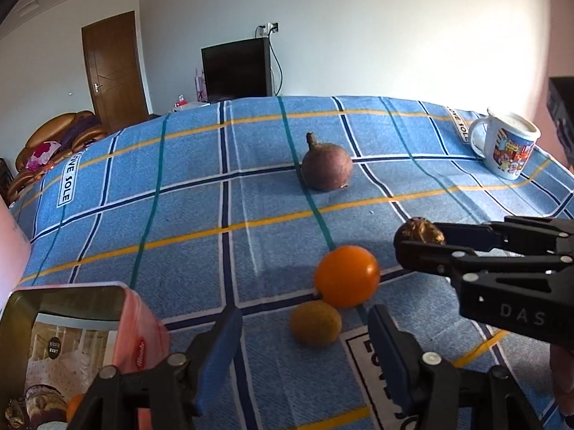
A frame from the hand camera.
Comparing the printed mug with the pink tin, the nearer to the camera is the pink tin.
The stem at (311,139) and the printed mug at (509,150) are 0.306 m apart.
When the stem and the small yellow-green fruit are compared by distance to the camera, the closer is the small yellow-green fruit.
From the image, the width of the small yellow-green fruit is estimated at 0.027 m.
